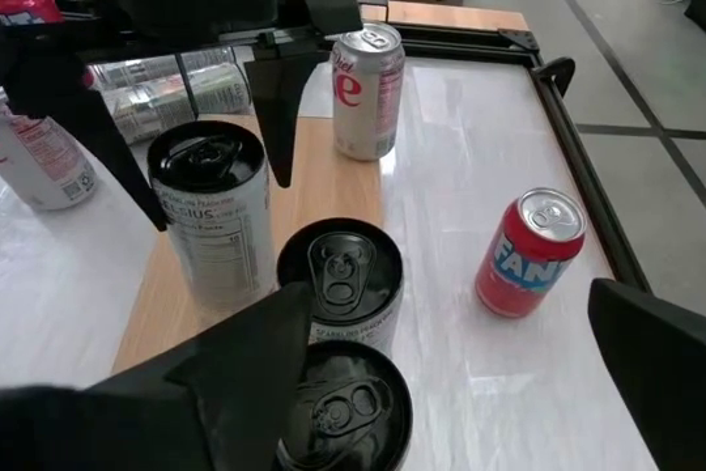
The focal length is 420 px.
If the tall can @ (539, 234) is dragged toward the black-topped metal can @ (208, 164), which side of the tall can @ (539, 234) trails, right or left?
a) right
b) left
a) right
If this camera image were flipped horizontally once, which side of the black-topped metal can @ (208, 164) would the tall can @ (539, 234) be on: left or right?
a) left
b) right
a) left
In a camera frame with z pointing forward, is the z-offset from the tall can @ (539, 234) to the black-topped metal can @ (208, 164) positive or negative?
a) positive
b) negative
b) negative
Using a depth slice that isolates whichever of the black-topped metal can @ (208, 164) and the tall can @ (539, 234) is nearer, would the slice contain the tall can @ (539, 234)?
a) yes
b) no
b) no
